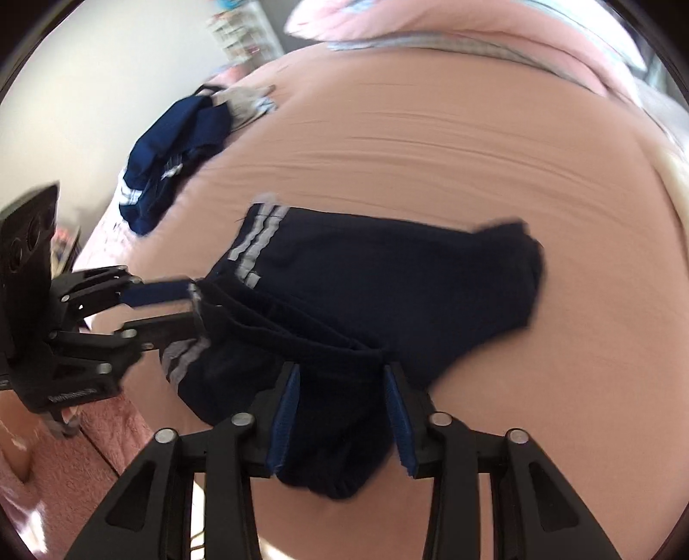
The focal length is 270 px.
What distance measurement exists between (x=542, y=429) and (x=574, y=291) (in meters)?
0.097

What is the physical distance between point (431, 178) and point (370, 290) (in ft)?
0.443

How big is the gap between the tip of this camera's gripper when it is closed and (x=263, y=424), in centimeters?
6.1

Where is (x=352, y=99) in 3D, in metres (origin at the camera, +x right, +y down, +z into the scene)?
(0.011, -0.312, 0.339)

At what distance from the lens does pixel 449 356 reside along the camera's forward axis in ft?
0.438

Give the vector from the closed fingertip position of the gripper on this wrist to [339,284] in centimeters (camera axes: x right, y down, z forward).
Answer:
(-0.4, -4.4, 2.9)

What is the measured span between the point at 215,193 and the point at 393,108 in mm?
268

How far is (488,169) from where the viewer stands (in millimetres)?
203

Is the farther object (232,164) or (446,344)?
(232,164)

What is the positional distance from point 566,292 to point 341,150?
26.5 cm

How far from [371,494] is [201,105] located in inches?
21.99

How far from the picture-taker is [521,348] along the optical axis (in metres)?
0.136

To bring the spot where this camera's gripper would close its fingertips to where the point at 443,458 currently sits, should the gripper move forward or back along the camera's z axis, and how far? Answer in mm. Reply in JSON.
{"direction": "back", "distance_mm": 70}

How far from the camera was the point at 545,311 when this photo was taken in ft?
0.457

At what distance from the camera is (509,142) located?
0.697ft

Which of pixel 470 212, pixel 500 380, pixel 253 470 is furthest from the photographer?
pixel 470 212

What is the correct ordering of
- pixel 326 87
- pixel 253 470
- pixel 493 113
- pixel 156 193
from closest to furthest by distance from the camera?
1. pixel 253 470
2. pixel 493 113
3. pixel 156 193
4. pixel 326 87

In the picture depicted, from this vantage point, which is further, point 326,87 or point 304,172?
point 326,87

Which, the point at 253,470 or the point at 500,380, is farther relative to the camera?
the point at 500,380

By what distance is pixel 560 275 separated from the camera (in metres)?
0.144

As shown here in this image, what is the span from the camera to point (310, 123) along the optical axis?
0.332m

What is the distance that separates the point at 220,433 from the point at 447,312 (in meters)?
0.123

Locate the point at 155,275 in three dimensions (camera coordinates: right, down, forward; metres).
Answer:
(-0.240, -0.027, 0.274)

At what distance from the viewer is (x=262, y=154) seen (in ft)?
1.063

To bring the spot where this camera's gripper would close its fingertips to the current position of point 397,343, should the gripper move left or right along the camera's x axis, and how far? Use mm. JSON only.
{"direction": "right", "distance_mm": 26}

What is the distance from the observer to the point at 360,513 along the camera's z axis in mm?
120

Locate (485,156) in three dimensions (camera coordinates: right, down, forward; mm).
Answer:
(139, -140, 212)
